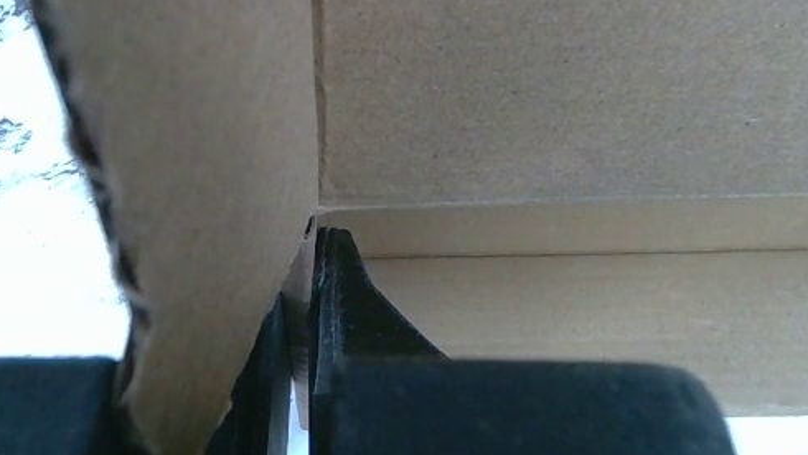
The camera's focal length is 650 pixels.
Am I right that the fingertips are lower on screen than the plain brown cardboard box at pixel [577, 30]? Yes.
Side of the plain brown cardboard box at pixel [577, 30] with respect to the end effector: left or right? It's right for the plain brown cardboard box at pixel [577, 30].
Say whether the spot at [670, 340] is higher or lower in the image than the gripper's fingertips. The spot at [670, 340] is lower in the image.
